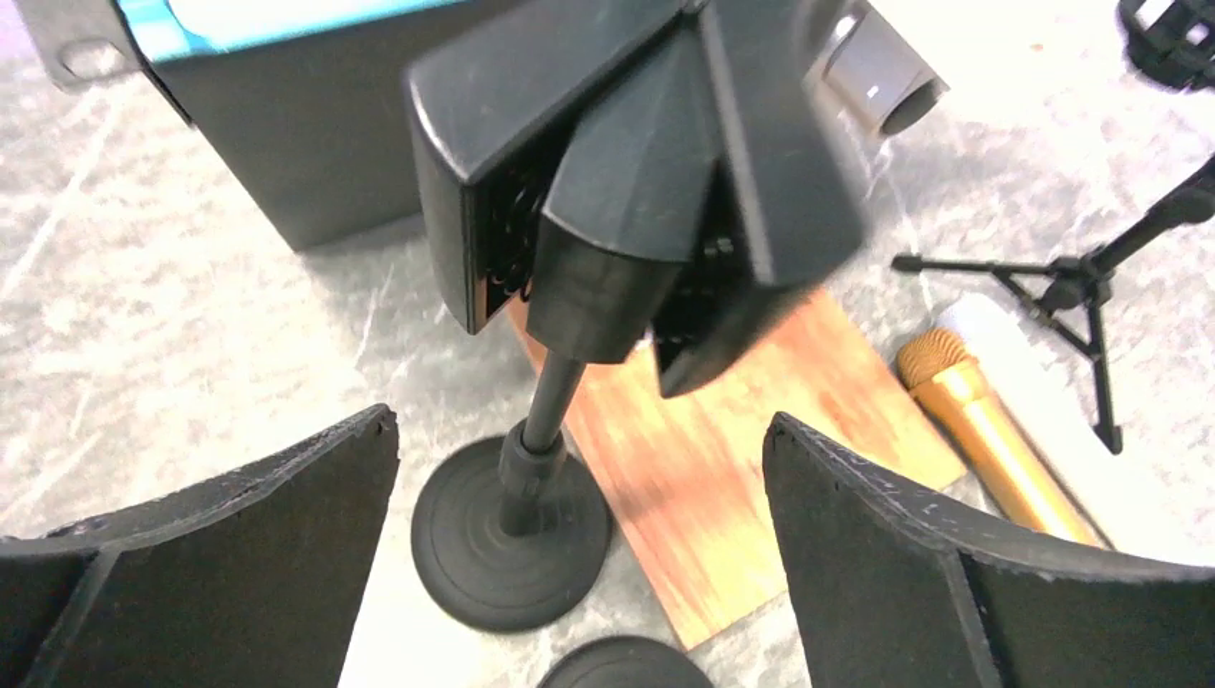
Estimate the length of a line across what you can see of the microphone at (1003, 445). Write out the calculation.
True size ≈ 3.5 cm
Endpoints: (973, 467), (1020, 434)
Apparent size = √((1020 − 973)² + (467 − 434)²) = 57 px
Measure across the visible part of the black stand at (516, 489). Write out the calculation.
True size ≈ 10.6 cm
Endpoints: (471, 445), (599, 571)
Apparent size = √((599 − 471)² + (571 − 445)²) = 180 px
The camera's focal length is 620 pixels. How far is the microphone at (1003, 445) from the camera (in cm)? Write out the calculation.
Depth = focal length × true size ÷ apparent size = 620 × 3.5 ÷ 57 = 38.1 cm
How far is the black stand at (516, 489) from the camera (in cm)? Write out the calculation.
Depth = focal length × true size ÷ apparent size = 620 × 10.6 ÷ 180 = 36.5 cm
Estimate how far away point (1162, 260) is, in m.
0.537
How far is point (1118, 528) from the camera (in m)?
0.397
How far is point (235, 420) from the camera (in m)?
0.373
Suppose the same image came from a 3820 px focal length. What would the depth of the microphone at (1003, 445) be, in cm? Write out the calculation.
Depth = focal length × true size ÷ apparent size = 3820 × 3.5 ÷ 57 = 234.6 cm
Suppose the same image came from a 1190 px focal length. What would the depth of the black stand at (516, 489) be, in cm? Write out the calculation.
Depth = focal length × true size ÷ apparent size = 1190 × 10.6 ÷ 180 = 70.1 cm
